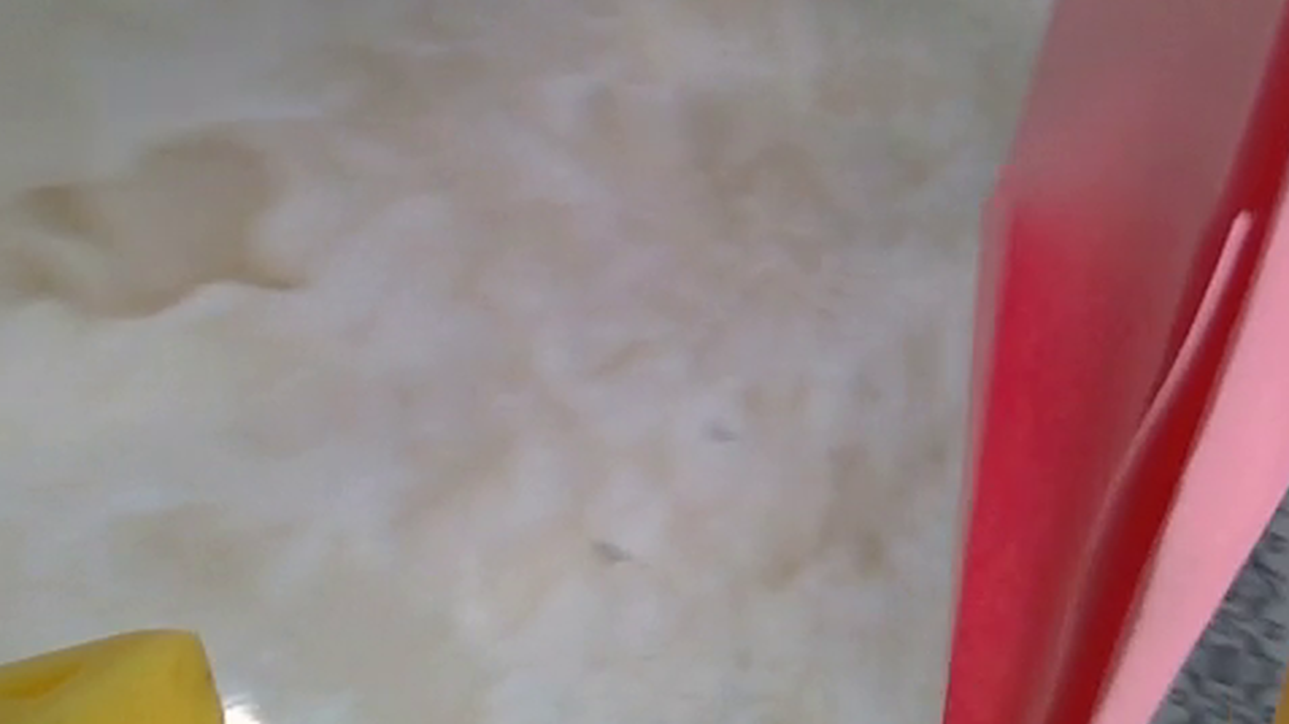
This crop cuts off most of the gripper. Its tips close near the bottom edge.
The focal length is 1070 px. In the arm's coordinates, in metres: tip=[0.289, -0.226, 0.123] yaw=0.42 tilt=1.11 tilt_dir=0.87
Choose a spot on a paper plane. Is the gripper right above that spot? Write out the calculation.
Paper plane: at (1163, 322)
Going straight down, the gripper lands at: (60, 524)
Offset right in the picture ~ 0.023 m
Offset up in the picture ~ 0.032 m
Picture right, in the arm's axes = (cos(yaw), sin(yaw)) = (cos(0.42), sin(0.42)) = (0.913, 0.408)
Picture up, in the arm's axes = (-sin(yaw), cos(yaw)) = (-0.408, 0.913)
Move = offset right * picture right + offset up * picture up = 0.023 * (0.913, 0.408) + 0.032 * (-0.408, 0.913) = (0.008, 0.039) m
New position = tip + move = (0.289, -0.226) + (0.008, 0.039) = (0.297, -0.187) m
Distance to move = sqrt(0.008**2 + 0.039**2) = 0.040 m
Lined up (within 0.02 m)? 0.040 >= 0.02, so no
